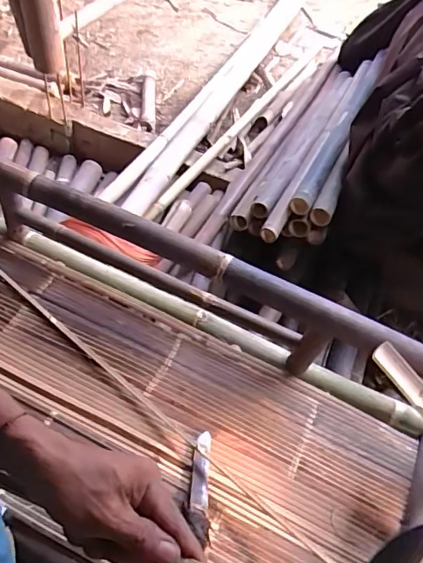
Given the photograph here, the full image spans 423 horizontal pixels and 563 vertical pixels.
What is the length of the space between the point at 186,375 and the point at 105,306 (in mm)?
281

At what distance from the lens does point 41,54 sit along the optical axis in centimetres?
148.6

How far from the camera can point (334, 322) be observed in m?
1.028

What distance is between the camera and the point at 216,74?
2153 millimetres

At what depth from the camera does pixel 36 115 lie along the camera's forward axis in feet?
6.021

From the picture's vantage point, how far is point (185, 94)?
6.736 ft

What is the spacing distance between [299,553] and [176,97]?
5.702 ft

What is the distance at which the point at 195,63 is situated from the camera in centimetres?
219.7

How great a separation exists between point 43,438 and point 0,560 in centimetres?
19.6

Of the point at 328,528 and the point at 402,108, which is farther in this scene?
the point at 402,108

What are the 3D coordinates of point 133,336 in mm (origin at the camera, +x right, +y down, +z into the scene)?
(-195, 137, 1183)

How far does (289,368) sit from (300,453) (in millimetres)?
206

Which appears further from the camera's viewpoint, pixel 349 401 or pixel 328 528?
pixel 349 401

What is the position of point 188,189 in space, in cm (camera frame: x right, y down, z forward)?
(-8.7, -33.7, 177.3)

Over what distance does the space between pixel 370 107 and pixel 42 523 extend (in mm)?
1364

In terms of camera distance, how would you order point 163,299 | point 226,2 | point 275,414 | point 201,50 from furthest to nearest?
point 226,2, point 201,50, point 163,299, point 275,414

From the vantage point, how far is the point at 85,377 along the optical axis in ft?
3.622

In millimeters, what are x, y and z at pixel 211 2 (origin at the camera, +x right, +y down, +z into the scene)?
(-3, -1422, 2506)

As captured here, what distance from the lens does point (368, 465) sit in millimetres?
1100

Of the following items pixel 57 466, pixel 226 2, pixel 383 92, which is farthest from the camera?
pixel 226 2

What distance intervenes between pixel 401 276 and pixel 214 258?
833 mm

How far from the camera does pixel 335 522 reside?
1.015 metres

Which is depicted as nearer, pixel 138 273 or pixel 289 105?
pixel 138 273
